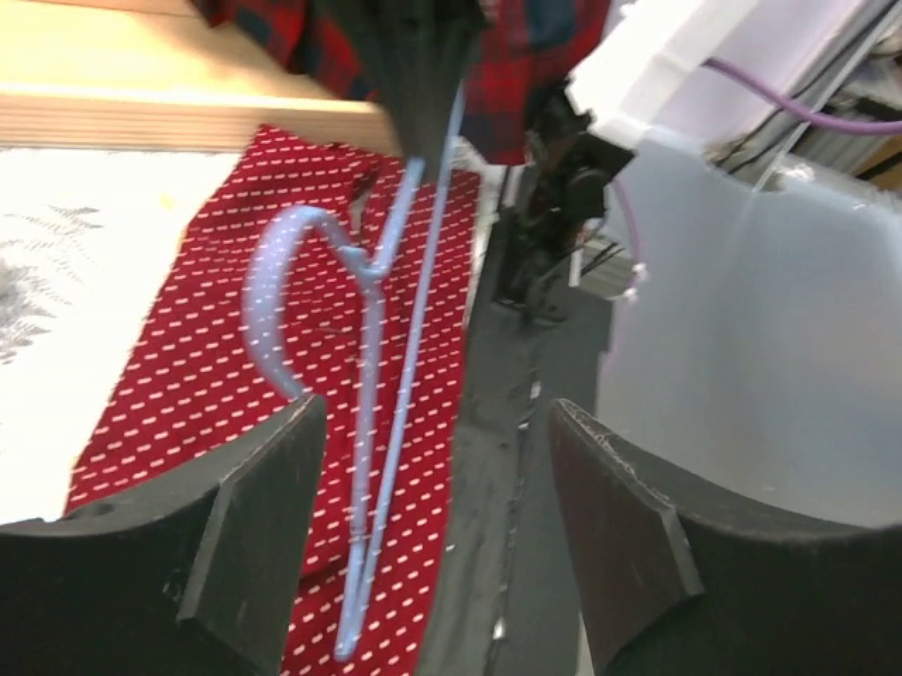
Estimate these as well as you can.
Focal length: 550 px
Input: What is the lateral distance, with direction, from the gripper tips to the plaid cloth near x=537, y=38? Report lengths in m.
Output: 0.072 right
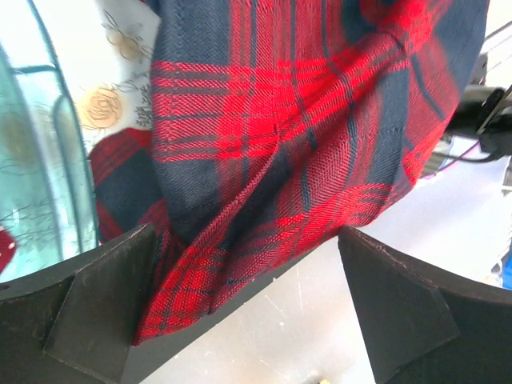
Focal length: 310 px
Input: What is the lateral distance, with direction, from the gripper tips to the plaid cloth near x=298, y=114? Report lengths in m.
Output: 0.023 right
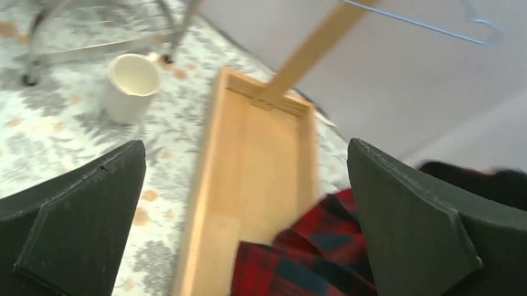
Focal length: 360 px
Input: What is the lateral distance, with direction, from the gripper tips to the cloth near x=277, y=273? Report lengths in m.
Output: 0.022 right
